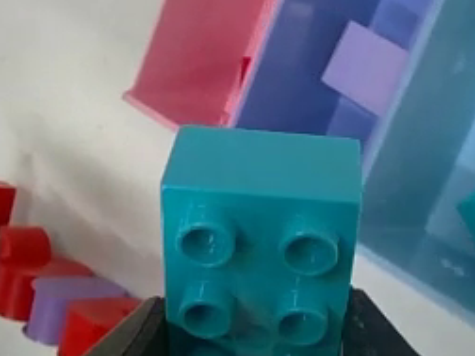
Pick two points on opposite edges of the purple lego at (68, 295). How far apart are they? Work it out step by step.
Real size ≈ 5.8 cm
Edges: (23, 329), (95, 276)
Size in pixels = √((95 - 23)² + (329 - 276)²) = 89 px
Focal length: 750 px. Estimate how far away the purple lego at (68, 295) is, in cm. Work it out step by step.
Distance from the camera = focal length · real size / size in pixels = 750 · 5.8 / 89 = 48.9 cm
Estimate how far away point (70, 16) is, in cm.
54.0
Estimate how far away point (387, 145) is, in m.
0.30
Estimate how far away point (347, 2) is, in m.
0.36
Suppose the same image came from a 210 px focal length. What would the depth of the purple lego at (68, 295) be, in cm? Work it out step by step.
Distance from the camera = focal length · real size / size in pixels = 210 · 5.8 / 89 = 13.7 cm
